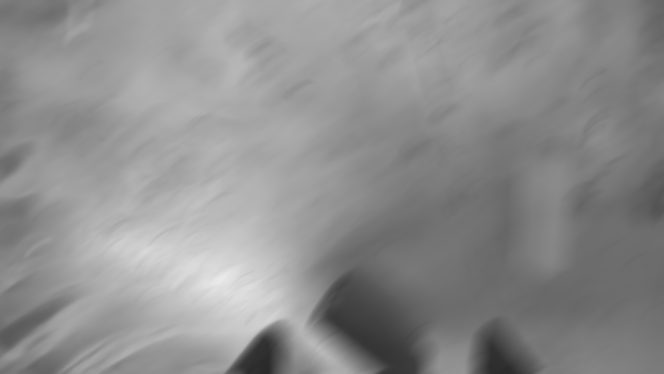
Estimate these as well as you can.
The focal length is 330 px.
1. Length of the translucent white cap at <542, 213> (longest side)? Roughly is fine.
Approx. 4 centimetres.
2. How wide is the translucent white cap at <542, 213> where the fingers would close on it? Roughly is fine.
Approx. 2 centimetres.
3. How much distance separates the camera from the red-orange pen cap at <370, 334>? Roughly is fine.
Approx. 11 centimetres.
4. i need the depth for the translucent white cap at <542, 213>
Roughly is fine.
Approx. 12 centimetres.
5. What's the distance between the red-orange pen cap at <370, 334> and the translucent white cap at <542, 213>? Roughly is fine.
Approx. 7 centimetres.
